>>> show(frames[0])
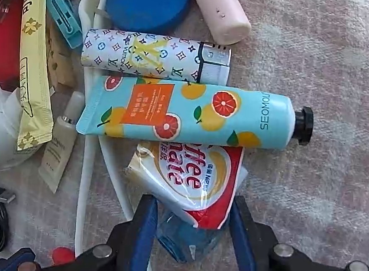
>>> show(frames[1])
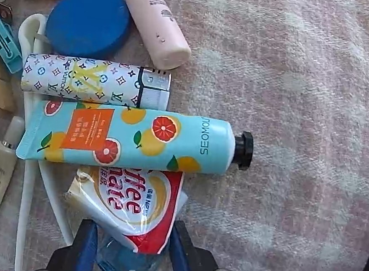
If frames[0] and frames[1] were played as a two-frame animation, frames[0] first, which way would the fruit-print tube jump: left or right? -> left
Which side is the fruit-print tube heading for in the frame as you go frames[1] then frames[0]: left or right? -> right
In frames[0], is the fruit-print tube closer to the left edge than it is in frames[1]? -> no
